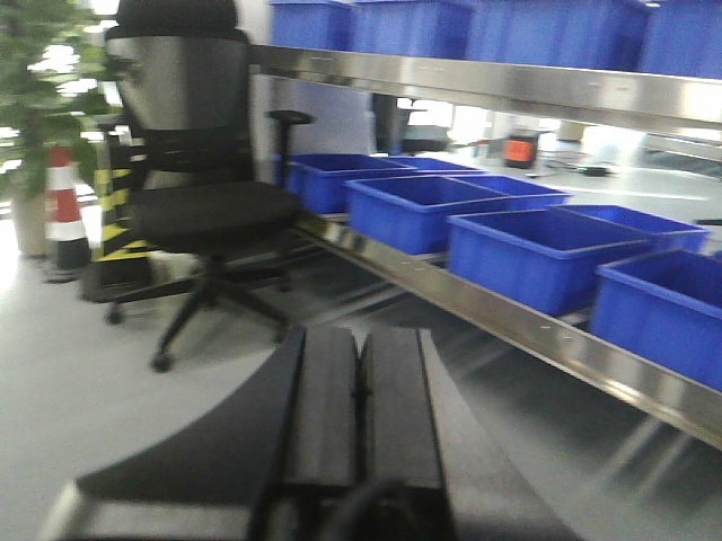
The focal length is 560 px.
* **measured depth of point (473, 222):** 1.44 metres
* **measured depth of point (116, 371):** 1.69 metres
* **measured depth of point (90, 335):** 1.88 metres
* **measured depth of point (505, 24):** 1.24 metres
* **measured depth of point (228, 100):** 2.02 metres
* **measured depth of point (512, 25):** 1.22 metres
